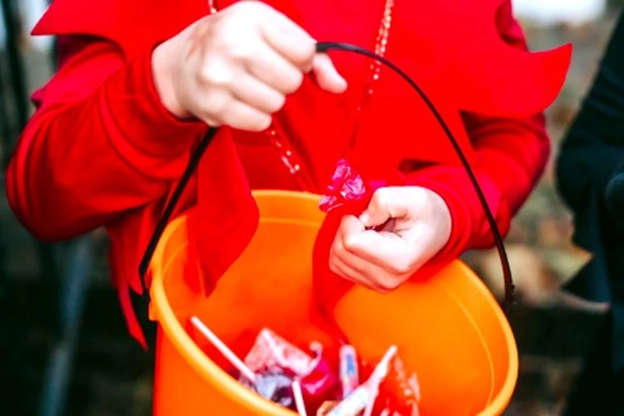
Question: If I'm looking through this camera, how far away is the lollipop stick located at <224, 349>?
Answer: Approximately 85.5 centimeters.

